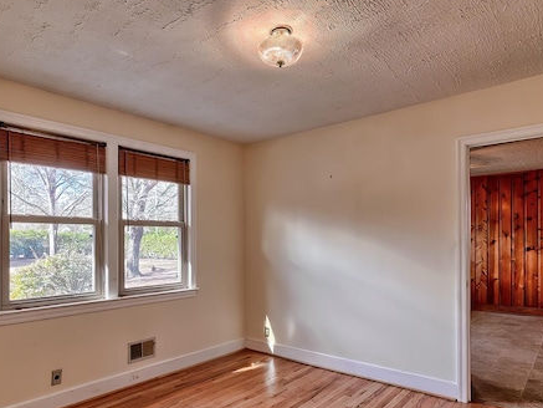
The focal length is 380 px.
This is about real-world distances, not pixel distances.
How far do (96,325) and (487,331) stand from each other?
5.31 metres

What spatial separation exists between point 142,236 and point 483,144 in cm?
313

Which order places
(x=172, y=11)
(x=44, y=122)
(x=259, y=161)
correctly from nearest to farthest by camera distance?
(x=172, y=11), (x=44, y=122), (x=259, y=161)

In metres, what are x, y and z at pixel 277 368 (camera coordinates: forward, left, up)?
(3.89, -0.06, -1.71)

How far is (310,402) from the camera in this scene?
3.09m

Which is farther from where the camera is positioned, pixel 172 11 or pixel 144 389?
pixel 144 389

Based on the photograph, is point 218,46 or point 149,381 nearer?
point 218,46

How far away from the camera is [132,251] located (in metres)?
3.61

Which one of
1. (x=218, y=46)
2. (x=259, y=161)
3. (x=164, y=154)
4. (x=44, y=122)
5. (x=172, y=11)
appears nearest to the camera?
(x=172, y=11)

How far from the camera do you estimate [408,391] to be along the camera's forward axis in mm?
3337

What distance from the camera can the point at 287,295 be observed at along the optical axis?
14.2ft

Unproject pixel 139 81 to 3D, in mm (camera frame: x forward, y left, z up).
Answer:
(2875, 985, 904)

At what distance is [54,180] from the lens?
3059mm

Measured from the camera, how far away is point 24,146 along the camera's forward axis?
288 centimetres

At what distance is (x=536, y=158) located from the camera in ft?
19.8

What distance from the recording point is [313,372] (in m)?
3.80

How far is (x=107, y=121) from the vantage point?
343 centimetres

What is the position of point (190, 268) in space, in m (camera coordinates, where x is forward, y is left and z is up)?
(4.08, 0.88, -0.70)

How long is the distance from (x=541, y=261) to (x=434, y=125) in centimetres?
521

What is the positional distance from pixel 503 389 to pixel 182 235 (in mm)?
3342

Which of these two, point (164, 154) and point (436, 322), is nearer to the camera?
point (436, 322)

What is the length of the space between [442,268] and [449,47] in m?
1.74

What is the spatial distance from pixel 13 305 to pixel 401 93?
3.46m
